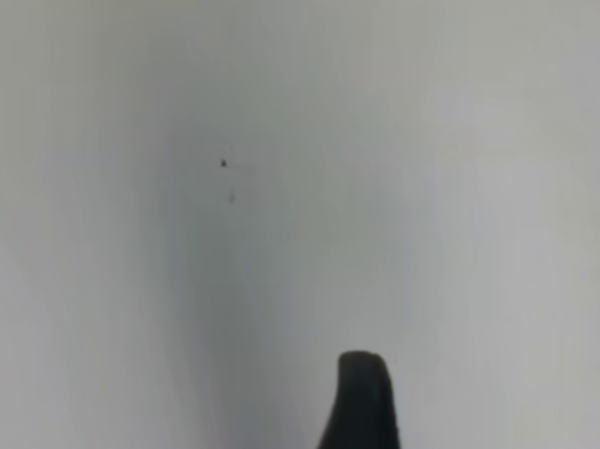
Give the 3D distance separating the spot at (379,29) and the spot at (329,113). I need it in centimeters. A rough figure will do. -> ~5 centimeters.
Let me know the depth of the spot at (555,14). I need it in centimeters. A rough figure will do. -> ~43 centimeters.
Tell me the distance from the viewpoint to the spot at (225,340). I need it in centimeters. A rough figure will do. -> ~46 centimeters.
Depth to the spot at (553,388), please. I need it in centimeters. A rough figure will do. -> ~44 centimeters.
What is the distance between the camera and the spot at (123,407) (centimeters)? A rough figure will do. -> ~47 centimeters.
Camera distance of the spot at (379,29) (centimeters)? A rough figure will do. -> ~44 centimeters.
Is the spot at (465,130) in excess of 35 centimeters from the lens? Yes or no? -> Yes.
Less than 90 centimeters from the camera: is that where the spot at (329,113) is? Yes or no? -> Yes.
